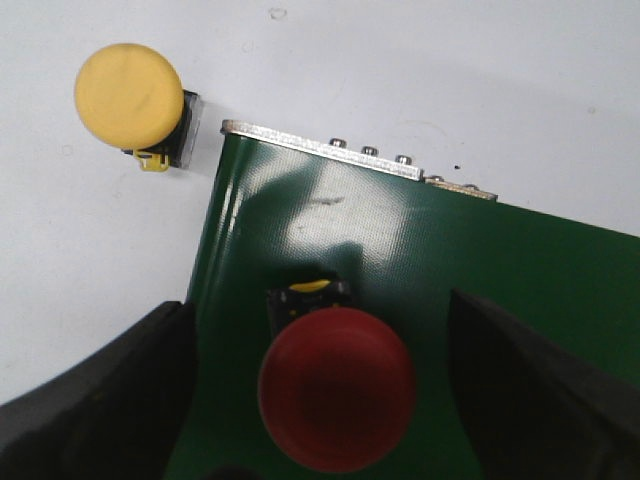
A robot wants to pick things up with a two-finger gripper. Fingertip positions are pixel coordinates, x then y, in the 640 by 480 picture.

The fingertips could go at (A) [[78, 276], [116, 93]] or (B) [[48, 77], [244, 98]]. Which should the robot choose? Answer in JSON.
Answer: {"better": "B", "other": "finger_hits_object"}

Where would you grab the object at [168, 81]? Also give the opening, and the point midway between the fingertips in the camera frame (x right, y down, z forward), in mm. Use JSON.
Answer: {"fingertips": [[96, 166], [195, 59]], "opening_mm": 62, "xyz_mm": [-74, -46, 211]}

